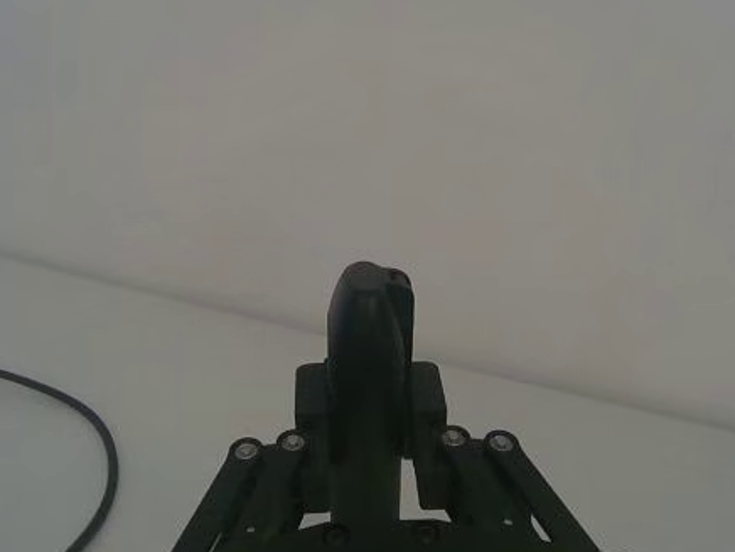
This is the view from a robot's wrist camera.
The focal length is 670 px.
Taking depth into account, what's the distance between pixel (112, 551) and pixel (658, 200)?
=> They're about 36.2 centimetres apart.
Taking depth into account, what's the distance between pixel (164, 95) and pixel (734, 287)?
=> They're about 39.7 centimetres apart.
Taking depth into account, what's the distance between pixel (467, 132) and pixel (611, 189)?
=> They're about 9.6 centimetres apart.
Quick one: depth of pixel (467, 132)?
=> Pixel (467, 132) sits about 42.3 centimetres away.
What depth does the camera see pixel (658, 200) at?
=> I'd say 41.7 centimetres.
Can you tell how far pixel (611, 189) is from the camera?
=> Roughly 42.1 centimetres.
